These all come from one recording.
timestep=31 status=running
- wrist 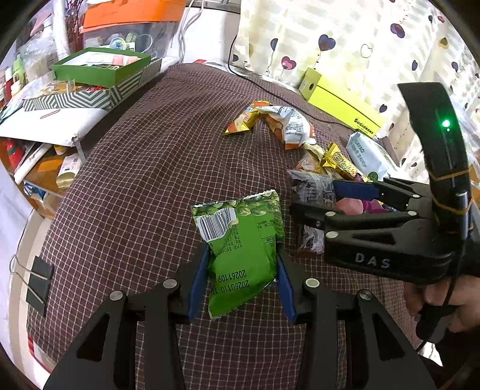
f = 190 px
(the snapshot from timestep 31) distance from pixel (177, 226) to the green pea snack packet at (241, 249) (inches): 2.8
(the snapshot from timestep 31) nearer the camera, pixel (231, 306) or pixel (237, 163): pixel (231, 306)
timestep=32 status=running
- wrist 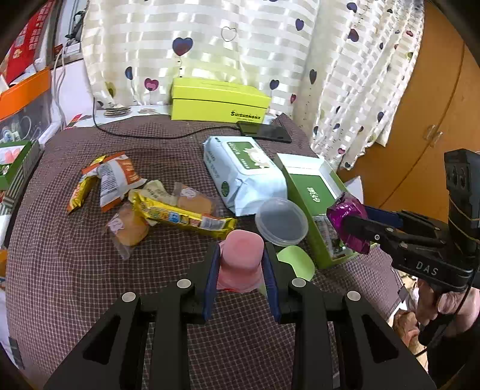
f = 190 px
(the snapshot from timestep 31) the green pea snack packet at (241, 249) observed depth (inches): 4.1
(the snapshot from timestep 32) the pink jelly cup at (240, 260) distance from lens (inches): 4.0
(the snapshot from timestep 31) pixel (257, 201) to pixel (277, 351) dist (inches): 4.9
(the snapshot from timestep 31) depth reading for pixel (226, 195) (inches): 6.9
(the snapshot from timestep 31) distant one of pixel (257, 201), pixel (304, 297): pixel (257, 201)
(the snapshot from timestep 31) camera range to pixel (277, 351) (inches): 4.3
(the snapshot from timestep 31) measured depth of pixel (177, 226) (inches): 5.8
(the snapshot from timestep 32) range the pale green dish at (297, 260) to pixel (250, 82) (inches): 23.9
